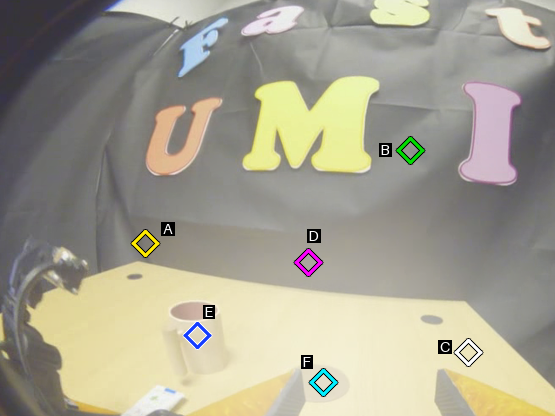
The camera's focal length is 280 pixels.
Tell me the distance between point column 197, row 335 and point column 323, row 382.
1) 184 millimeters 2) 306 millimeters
1) 184 millimeters
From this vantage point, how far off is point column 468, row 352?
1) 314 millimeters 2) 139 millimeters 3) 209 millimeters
1) 314 millimeters
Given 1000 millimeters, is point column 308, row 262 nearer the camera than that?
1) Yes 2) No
1) Yes
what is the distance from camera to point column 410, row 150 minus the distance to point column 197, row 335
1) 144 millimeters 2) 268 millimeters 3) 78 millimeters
2) 268 millimeters
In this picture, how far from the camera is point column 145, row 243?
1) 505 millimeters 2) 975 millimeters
2) 975 millimeters
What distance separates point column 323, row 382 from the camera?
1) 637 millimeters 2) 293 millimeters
2) 293 millimeters
